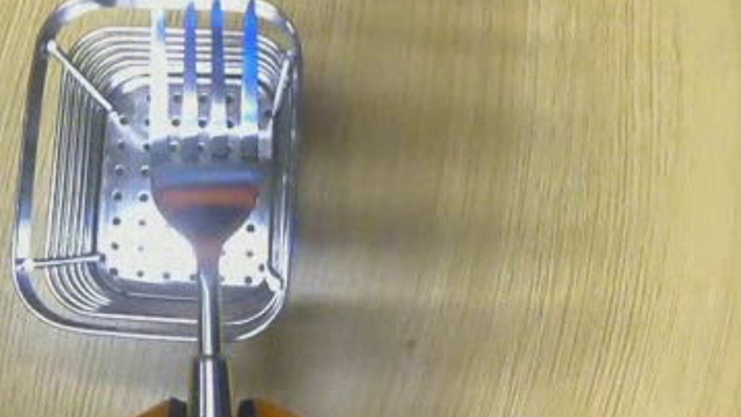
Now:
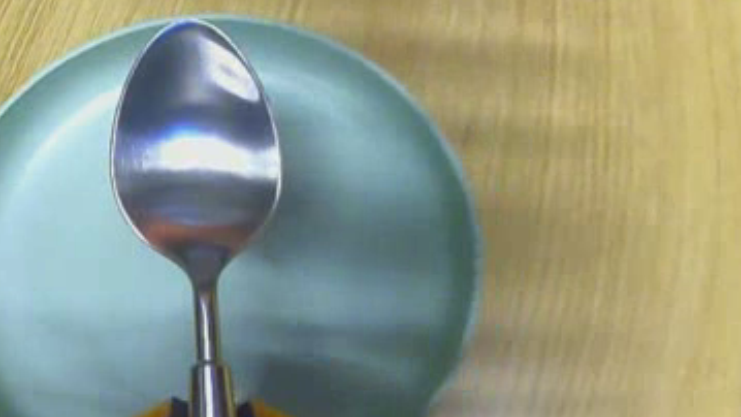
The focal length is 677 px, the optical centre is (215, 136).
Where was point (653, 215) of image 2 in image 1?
out of view
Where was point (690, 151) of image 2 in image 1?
out of view
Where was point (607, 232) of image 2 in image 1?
out of view
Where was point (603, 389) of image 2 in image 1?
out of view
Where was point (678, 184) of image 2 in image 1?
out of view
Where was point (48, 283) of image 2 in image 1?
out of view
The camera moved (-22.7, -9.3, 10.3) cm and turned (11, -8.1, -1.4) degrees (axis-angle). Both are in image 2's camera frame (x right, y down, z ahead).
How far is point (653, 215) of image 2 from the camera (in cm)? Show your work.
Same point in image 1: out of view, so can't triangulate
Depth by eye ≈ 23.0 cm
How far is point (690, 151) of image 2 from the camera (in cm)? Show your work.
Same point in image 1: out of view, so can't triangulate
Depth by eye ≈ 23.6 cm
